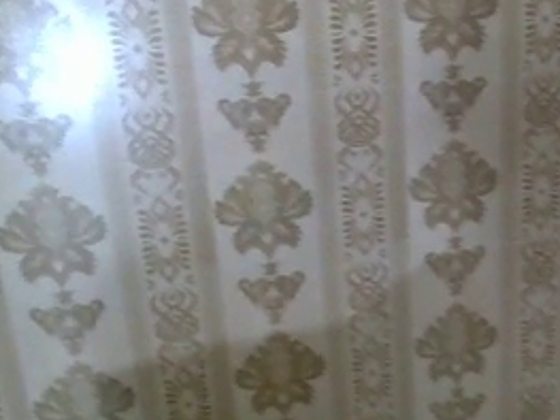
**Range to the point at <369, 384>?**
26.3 in or so.

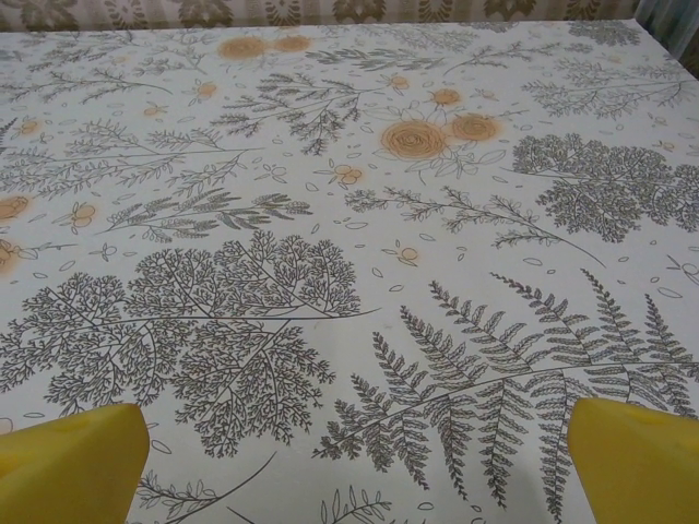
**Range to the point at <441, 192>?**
9.2 in or so.

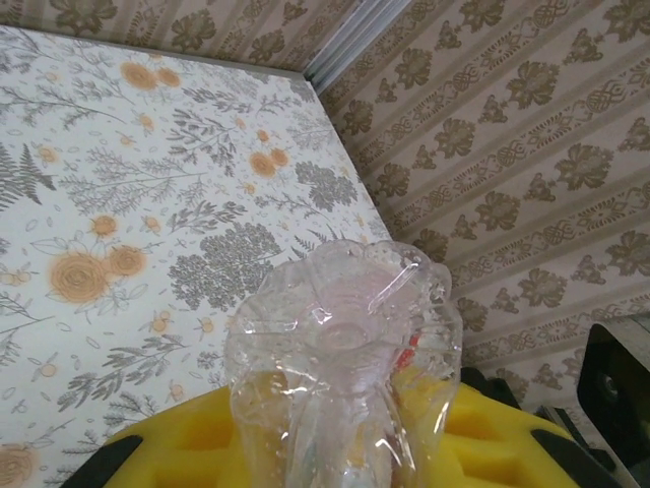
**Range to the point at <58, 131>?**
14.8 in or so.

